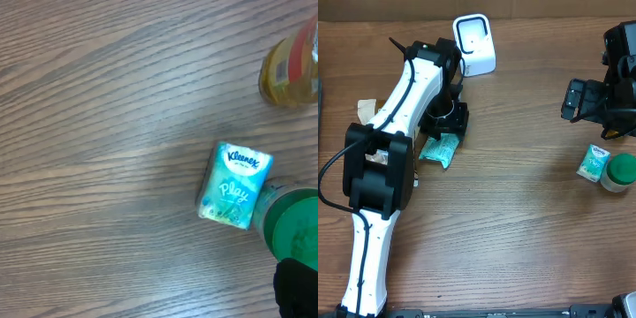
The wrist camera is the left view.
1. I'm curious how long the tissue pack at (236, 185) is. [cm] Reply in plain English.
I'd guess 7.5 cm.
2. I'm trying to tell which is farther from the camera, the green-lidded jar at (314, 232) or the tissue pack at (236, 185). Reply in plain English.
The tissue pack is the farther one.
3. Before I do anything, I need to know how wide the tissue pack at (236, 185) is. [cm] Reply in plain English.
5.0 cm wide.
